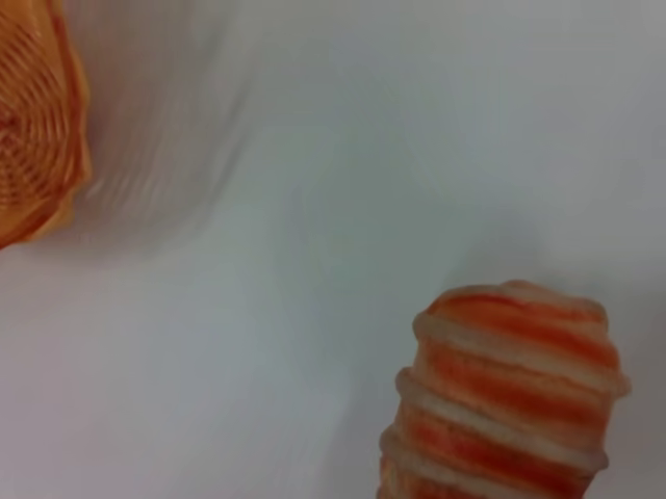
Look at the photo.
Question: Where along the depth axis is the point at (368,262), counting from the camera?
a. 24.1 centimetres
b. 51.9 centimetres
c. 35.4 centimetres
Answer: a

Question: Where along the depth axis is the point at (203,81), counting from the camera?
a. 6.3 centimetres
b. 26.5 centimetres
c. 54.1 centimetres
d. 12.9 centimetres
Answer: b

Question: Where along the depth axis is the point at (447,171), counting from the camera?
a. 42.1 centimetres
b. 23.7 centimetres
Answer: b

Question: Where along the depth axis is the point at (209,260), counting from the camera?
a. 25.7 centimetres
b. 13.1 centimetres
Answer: a

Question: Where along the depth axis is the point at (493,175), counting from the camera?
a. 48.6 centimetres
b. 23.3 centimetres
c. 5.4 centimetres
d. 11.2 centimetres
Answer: b

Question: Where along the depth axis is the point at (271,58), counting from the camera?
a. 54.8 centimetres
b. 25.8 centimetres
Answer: b

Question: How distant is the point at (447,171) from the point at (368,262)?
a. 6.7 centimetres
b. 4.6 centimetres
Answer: b

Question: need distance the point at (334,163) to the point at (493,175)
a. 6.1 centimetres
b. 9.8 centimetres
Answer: a

